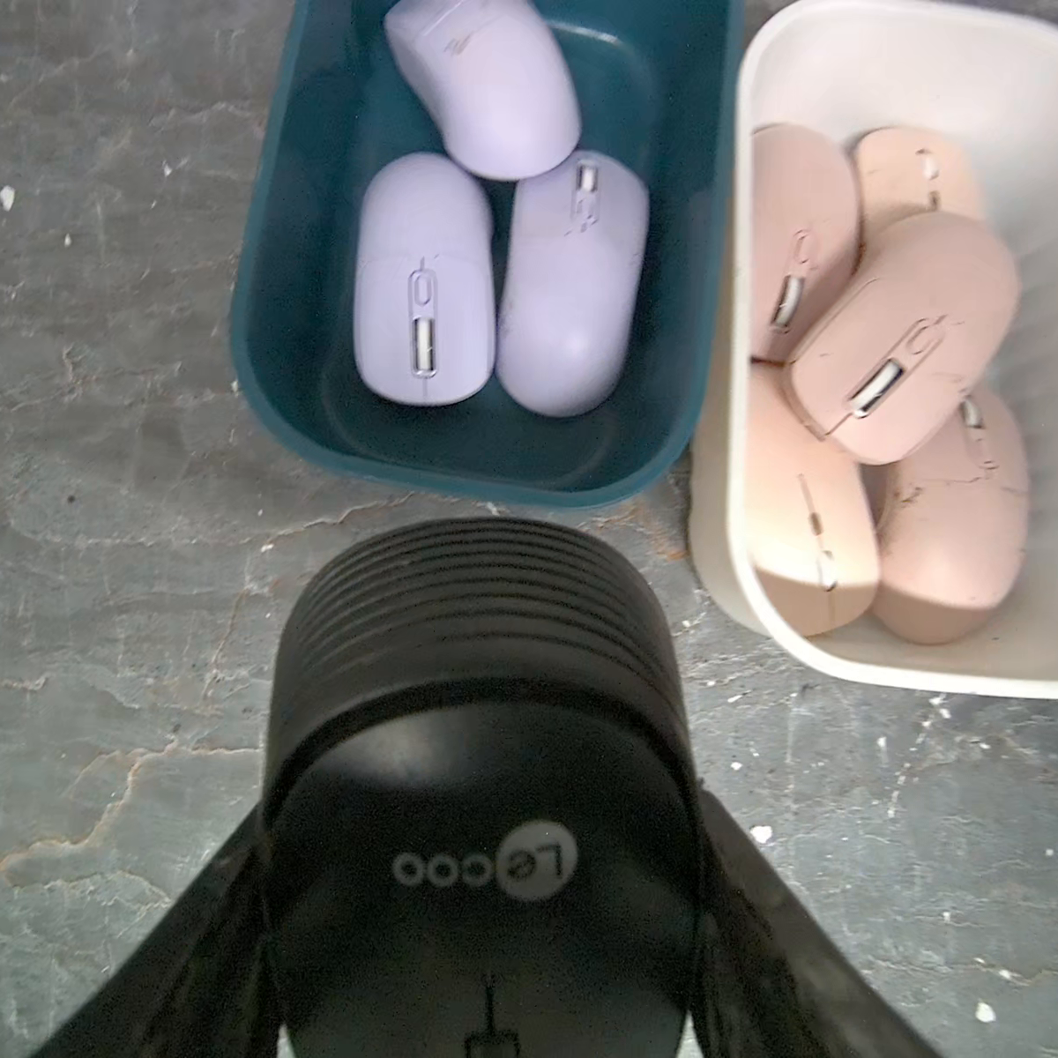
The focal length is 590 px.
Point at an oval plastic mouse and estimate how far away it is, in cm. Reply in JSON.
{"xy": [424, 324], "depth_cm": 23.7}
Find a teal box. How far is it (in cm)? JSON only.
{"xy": [653, 53], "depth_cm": 28.1}
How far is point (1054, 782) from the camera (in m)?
0.259
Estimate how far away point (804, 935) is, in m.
0.064
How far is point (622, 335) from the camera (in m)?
0.246
